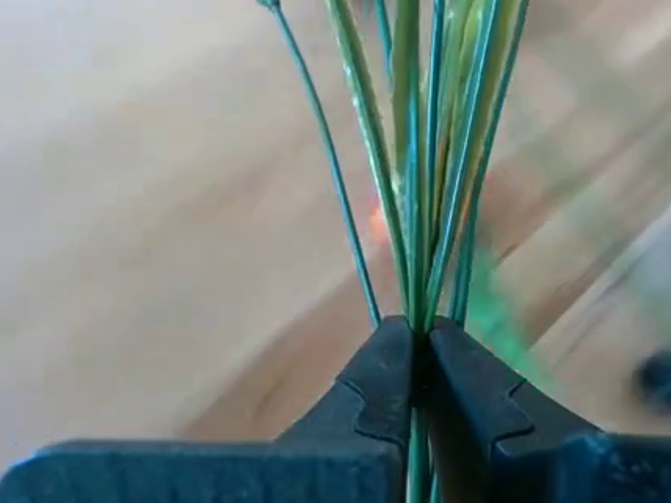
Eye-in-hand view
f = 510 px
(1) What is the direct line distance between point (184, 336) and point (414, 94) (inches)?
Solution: 6.9
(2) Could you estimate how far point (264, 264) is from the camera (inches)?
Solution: 10.1
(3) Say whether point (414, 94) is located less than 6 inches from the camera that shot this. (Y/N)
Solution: Y
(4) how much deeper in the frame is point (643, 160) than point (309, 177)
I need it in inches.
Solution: 2.6
